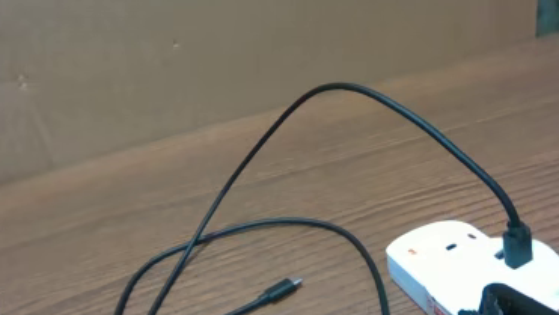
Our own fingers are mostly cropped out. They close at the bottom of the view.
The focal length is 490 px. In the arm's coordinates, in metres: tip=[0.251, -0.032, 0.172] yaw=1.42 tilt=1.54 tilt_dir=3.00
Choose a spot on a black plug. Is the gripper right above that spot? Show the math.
Black plug: pixel (519, 240)
Spot straight below the gripper: below the image
Error right in the image ≈ 0.122 m
Error up in the image ≈ 0.136 m
Image right, in the arm's axes = (cos(yaw), sin(yaw)) = (cos(1.42), sin(1.42)) = (0.150, 0.989)
Image up, in the arm's axes = (-sin(yaw), cos(yaw)) = (-0.989, 0.150)
Move = error right × image right + error up × image up = 0.122 × (0.150, 0.989) + 0.136 × (-0.989, 0.150) = (-0.116, 0.141) m
Target = tip + move = (0.251, -0.032) + (-0.116, 0.141) = (0.135, 0.109) m
Distance to move = √((-0.116)² + 0.141²) = 0.183 m
Lined up (within 0.02 m)? 0.183 ≥ 0.02, so no
